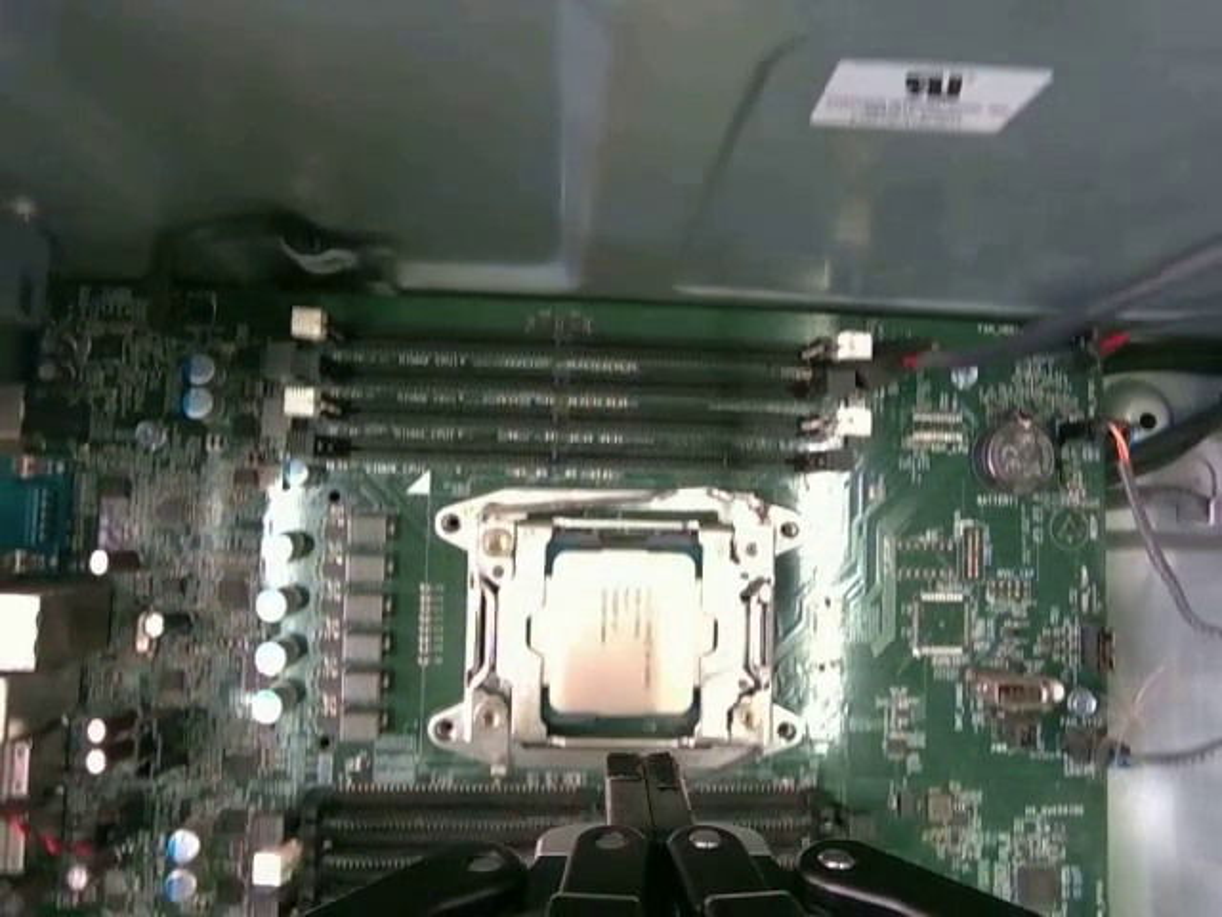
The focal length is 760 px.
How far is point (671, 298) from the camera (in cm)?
21.4
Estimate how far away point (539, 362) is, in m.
0.211
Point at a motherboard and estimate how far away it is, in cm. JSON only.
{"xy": [955, 631], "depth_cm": 21.6}
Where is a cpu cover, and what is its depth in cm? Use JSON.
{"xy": [615, 528], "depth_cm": 20.6}
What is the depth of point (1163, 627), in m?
0.235
